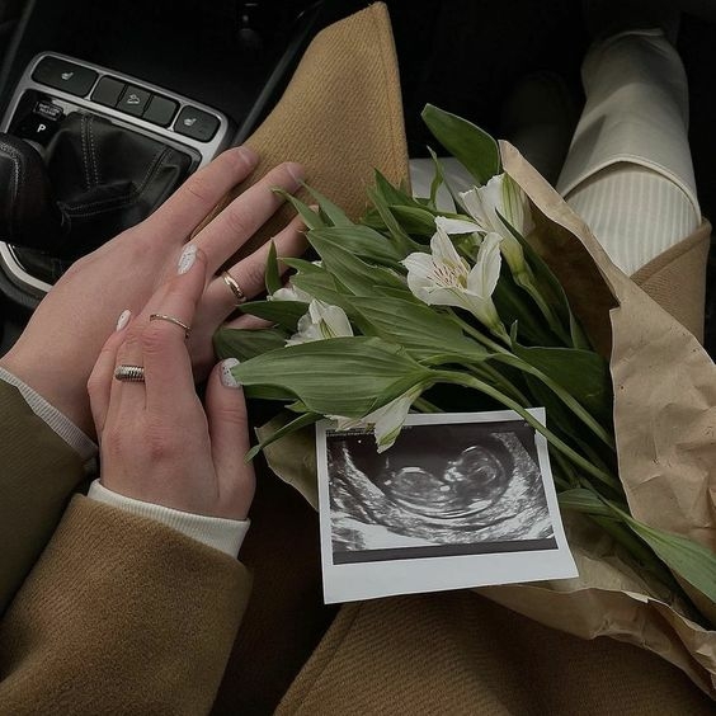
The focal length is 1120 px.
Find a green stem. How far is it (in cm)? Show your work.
Location: (533, 423)
Opposite edges: (436, 371), (621, 488)
Apparent span = √((621 - 436)² + (488 - 371)²) = 219 px
Physical span ≈ 9.7 cm
Distance = focal length × physical span / apparent span = 1120 × 9.7 / 219 = 49.6 cm
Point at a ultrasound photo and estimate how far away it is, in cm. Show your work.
Location: (438, 495)
Opposite edges: (321, 500), (552, 490)
Apparent span = √((552 - 321)² + (500 - 490)²) = 231 px
Physical span ≈ 10.3 cm
Distance = focal length × physical span / apparent span = 1120 × 10.3 / 231 = 49.9 cm
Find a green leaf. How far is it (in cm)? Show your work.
Location: (337, 375)
Opposite edges: (232, 372), (430, 375)
Apparent span = √((430 - 232)² + (375 - 372)²) = 198 px
Physical span ≈ 8.3 cm
Distance = focal length × physical span / apparent span = 1120 × 8.3 / 198 = 46.9 cm
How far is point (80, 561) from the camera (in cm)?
51.2
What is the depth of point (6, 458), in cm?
52.9
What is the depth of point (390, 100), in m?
0.640
